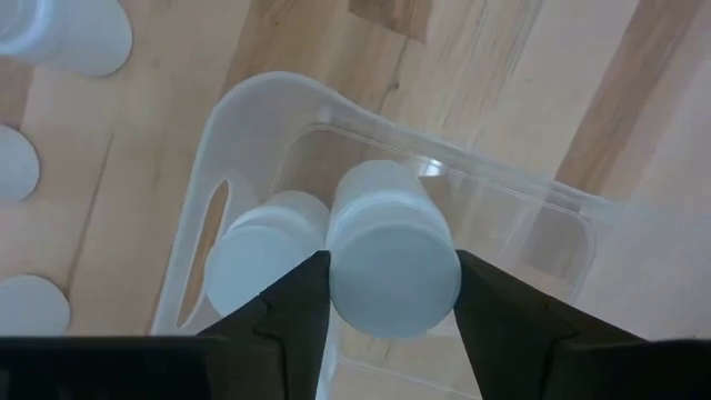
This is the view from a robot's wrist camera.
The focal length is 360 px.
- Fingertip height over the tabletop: 82 mm
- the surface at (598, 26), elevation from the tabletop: 0 mm
